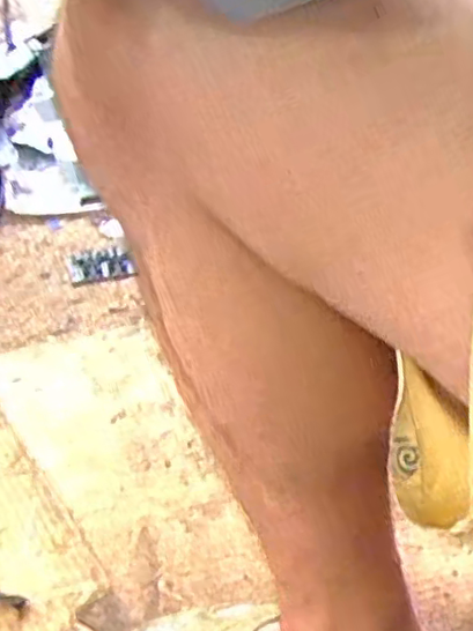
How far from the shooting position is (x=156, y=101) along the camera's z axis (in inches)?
10.28

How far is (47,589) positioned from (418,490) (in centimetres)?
38.1

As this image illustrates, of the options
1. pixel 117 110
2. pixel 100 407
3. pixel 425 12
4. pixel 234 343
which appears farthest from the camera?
pixel 100 407

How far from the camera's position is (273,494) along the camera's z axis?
363 millimetres

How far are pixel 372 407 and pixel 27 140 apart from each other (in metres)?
0.863

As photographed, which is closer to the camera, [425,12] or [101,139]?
[425,12]

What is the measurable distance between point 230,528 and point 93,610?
0.454ft

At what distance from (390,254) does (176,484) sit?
45.4cm

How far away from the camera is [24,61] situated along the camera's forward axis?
1120 millimetres

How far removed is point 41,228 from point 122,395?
1.167 feet

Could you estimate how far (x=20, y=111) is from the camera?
42.93 inches

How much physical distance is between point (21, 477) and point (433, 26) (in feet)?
1.847

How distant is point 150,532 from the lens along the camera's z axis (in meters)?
0.626

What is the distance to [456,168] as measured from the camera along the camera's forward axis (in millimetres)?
245

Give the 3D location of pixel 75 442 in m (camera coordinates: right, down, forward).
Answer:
(-0.161, 0.128, 0.693)

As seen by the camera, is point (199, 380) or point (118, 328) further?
point (118, 328)

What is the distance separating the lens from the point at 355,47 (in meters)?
0.236

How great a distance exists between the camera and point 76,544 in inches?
24.18

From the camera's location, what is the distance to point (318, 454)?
13.28 inches

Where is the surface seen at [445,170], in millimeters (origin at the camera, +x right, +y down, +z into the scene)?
(74, -51, 246)

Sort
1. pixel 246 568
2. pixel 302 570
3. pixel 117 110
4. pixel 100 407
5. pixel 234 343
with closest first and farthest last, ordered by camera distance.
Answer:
pixel 117 110, pixel 234 343, pixel 302 570, pixel 246 568, pixel 100 407

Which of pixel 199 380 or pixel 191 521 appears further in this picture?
pixel 191 521

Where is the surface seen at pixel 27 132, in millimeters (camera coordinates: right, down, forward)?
(-300, -259, 1055)
